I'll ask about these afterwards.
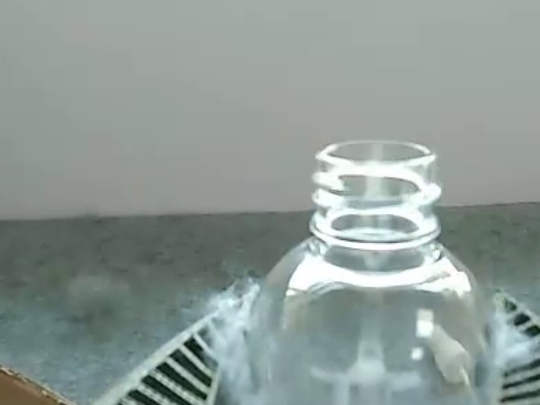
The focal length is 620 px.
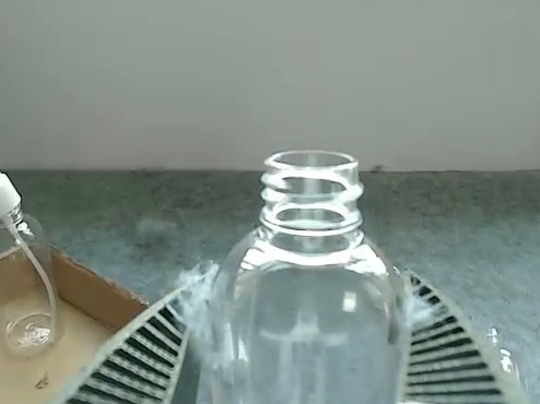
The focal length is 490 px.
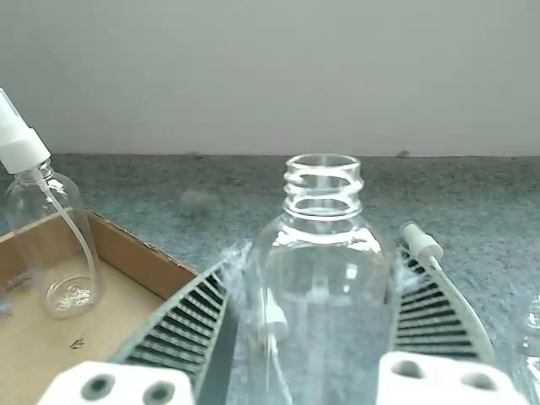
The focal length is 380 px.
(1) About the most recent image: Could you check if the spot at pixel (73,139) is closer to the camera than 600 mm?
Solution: Yes
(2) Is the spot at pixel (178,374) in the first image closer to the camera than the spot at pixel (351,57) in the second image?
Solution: Yes
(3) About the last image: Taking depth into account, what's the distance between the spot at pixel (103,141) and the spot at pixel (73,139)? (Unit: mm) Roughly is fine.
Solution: 32 mm
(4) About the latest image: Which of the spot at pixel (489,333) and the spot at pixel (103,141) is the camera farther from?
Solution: The spot at pixel (103,141)
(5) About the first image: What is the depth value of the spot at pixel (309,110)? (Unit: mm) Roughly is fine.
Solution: 462 mm
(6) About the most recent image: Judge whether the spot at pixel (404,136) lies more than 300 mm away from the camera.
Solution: Yes
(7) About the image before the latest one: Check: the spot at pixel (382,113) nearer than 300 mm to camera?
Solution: No
